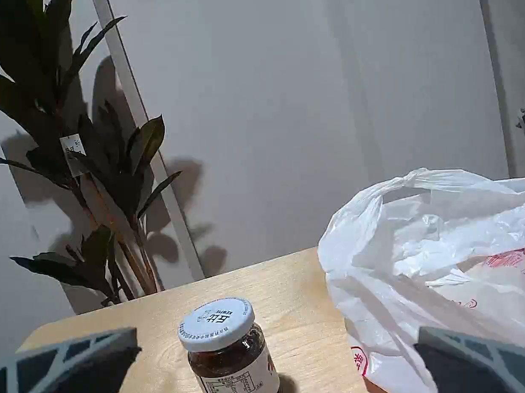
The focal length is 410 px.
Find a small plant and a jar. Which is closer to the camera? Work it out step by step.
Small plant: pixel (8, 26), depth ≈ 100.4 cm
Jar: pixel (223, 339), depth ≈ 27.1 cm
Compare the depths: 27.1 < 100.4
Answer: jar
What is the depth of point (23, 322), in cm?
175.8
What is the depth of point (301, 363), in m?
0.36
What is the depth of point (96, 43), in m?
1.19
